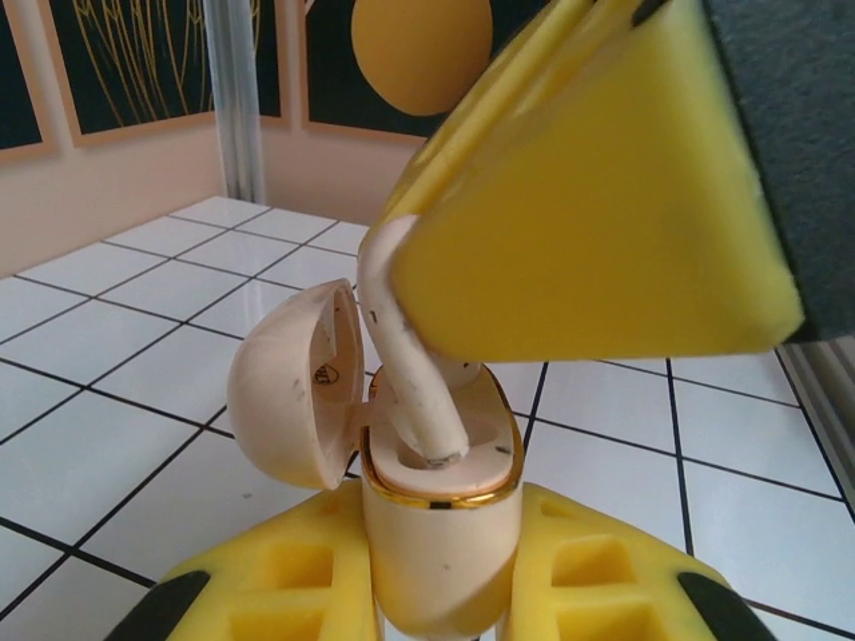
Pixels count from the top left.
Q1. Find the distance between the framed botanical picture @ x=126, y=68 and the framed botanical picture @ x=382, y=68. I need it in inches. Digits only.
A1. 11.4

